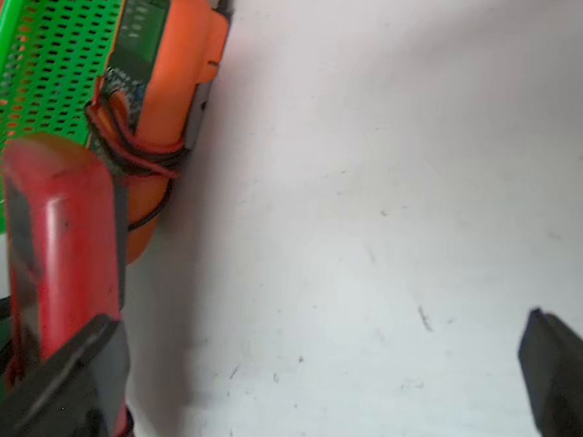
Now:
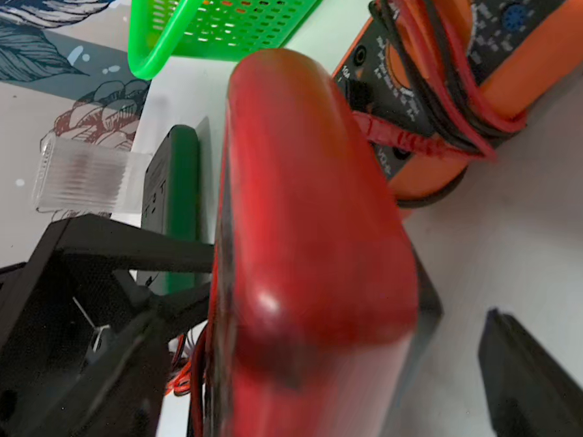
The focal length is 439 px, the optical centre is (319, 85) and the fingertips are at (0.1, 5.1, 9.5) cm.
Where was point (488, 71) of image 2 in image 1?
[135, 124]
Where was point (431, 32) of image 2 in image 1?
[110, 121]
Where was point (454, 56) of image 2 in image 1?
[121, 127]
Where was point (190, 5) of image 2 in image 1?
out of view
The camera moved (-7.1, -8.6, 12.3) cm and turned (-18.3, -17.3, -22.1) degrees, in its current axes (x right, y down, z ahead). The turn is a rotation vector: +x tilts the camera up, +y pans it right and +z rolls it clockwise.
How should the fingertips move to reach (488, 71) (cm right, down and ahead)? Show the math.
Same point in image 1: (135, 124)
Lens distortion: small
With the camera's turn undone = (135, 124) rotated by (18.3, 17.3, 22.1) degrees = (296, -59)
Shift in x = 296 - 488 = -192 px
Pixels from centre = 296 - 319 = -23 px
Depth = (focal length · move right - pixels from centre · move ahead) / shift = (439 · (-7.1) - (-23) · 12.3) / (-192) = (-3116.9 - (-282.9)) / (-192) = -2834 / (-192) = 14.8 cm
Right of the camera = (x - centre x) · depth / focal length = (488 - 319) · 14.8 / 439 = 5.7 cm
Down from the camera = (y - centre y) · depth / focal length = (71 - 85) · 14.8 / 439 = -0.5 cm
Offset = (right, down, depth) - fingertips = (5.7, -0.5, 14.8) - (0.1, 5.1, 9.5) = (5.6, -5.6, 5.3) cm
Would the fingertips close on that exact spot? no
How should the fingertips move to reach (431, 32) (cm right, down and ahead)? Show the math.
Same point in image 1: (110, 121)
Lens distortion: small
With the camera's turn undone = (110, 121) rotated by (18.3, 17.3, 22.1) degrees = (276, -70)
Shift in x = 276 - 431 = -155 px
Pixels from centre = 276 - 319 = -43 px
Depth = (focal length · move right - pixels from centre · move ahead) / shift = (439 · (-7.1) - (-43) · 12.3) / (-155) = (-3116.9 - (-528.9)) / (-155) = -2588 / (-155) = 16.7 cm
Right of the camera = (x - centre x) · depth / focal length = (431 - 319) · 16.7 / 439 = 4.3 cm
Down from the camera = (y - centre y) · depth / focal length = (32 - 85) · 16.7 / 439 = -2.0 cm
Offset = (right, down, depth) - fingertips = (4.3, -2.0, 16.7) - (0.1, 5.1, 9.5) = (4.2, -7.1, 7.2) cm
Would the fingertips close on that exact spot? no
